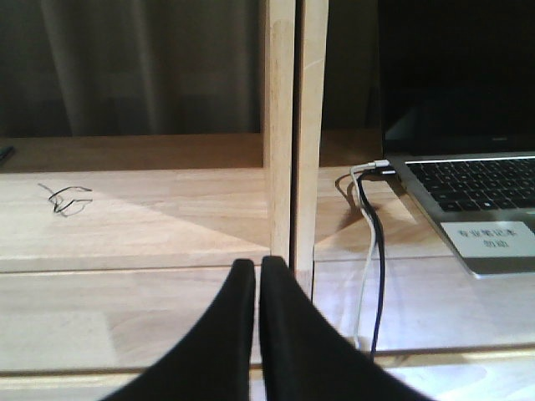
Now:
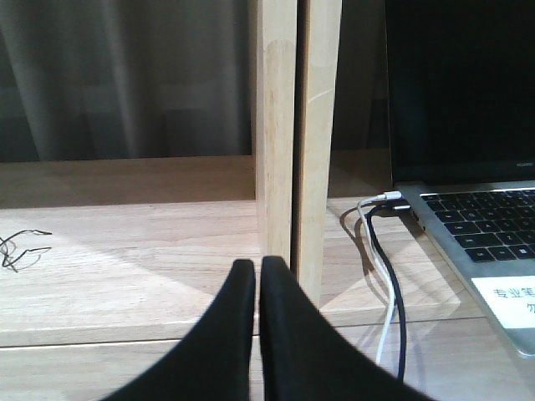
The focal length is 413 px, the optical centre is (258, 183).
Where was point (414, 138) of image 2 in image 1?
[402, 115]
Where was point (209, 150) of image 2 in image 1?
[222, 131]
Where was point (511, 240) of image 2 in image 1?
[478, 196]
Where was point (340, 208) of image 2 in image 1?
[336, 174]
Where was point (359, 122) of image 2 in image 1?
[357, 106]
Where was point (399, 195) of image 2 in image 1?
[387, 162]
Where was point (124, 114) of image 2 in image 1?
[147, 97]
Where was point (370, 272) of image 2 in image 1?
[358, 220]
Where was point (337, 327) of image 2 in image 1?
[328, 261]
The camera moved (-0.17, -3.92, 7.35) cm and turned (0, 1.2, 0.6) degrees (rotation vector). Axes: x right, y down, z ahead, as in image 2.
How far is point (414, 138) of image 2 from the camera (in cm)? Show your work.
Match in image 1: (402, 115)
Lens distortion: small
With the camera's turn undone = (402, 115) rotated by (0, -1.2, -0.6) degrees = (392, 114)
Disparity in y = 114 − 138 = -24 px
Pixels from centre = 114 − 183 = -69 px
Depth = (focal length × move down − pixels from centre × move ahead) / disparity = (413 × (-3.92) − (-69) × 7.35) / (-24) = (-1618.96 − (-507.15)) / (-24) = -1111.81 / (-24) = 46.3 cm
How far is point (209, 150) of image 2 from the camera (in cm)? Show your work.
Match in image 1: (222, 131)
Lens distortion: small
With the camera's turn undone = (222, 131) rotated by (0, -1.2, -0.6) degrees = (213, 131)
Disparity in y = 131 − 150 = -19 px
Pixels from centre = 131 − 183 = -52 px
Depth = (focal length × move down − pixels from centre × move ahead) / disparity = (413 × (-3.92) − (-52) × 7.35) / (-19) = (-1618.96 − (-382.2)) / (-19) = -1236.76 / (-19) = 65.1 cm
